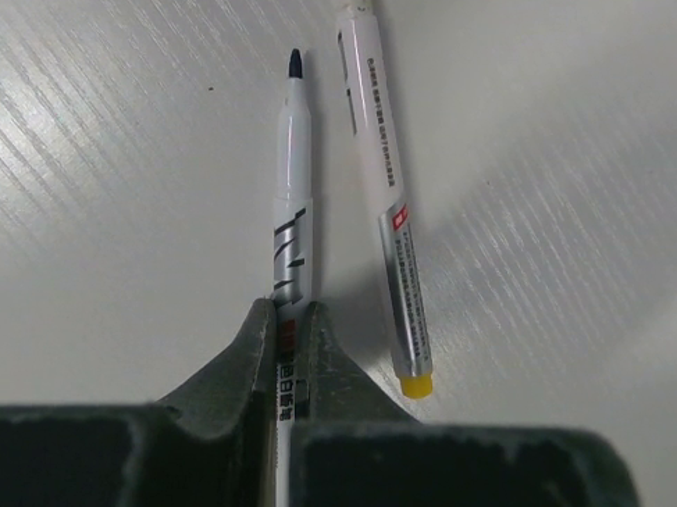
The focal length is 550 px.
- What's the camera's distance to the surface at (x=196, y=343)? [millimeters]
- 151 mm.
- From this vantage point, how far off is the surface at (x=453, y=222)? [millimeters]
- 145 mm.
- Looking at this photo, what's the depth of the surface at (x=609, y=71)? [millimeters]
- 137 mm.
